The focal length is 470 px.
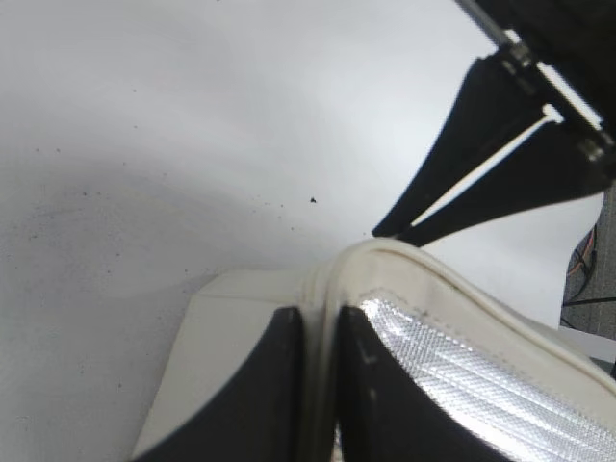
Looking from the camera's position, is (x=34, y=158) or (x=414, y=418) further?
(x=34, y=158)

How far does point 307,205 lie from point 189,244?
0.071 meters

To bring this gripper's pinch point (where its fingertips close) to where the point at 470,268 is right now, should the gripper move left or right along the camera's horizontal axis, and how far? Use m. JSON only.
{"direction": "right", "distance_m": 0.103}

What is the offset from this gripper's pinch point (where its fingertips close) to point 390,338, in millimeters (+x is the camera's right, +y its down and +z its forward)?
(30, 14, 70)

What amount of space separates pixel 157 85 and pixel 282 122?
7.1 centimetres

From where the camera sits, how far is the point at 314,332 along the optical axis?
111 mm

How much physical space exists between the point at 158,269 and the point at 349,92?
15.8 centimetres

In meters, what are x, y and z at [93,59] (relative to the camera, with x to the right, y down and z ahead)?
(-0.110, -0.080, 0.245)

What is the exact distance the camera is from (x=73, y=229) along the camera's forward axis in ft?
0.747

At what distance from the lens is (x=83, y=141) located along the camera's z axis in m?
0.236

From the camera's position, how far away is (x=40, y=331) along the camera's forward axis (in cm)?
21.6

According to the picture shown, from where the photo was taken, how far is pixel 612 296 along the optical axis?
1307mm

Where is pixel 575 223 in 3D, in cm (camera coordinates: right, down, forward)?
(19.7, 0.6, 35.3)

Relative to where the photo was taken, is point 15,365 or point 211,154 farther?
point 211,154

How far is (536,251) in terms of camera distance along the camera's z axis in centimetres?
33.4

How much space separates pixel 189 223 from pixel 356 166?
10.8 centimetres

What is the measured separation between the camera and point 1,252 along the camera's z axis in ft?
0.706

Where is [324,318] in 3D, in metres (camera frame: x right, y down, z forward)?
(0.004, 0.024, 0.113)

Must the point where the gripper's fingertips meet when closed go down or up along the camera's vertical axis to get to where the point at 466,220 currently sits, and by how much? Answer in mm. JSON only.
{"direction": "up", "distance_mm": 33}

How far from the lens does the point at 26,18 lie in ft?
0.775

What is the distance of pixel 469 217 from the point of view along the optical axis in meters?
0.169

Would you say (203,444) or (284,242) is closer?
(203,444)

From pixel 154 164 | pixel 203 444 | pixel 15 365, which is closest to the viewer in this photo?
pixel 203 444

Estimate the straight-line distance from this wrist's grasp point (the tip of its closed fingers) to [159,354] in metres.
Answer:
0.139

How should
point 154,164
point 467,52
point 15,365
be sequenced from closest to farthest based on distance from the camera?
point 15,365 → point 154,164 → point 467,52

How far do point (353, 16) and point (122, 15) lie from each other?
5.58 inches

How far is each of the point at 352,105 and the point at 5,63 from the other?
18.7cm
